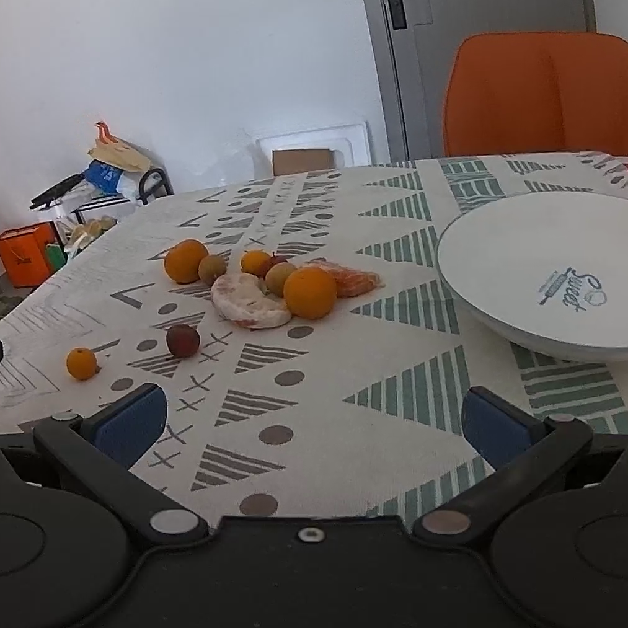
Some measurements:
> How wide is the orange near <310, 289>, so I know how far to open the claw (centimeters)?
about 3.7 centimeters
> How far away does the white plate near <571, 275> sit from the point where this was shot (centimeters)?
about 30.3 centimeters
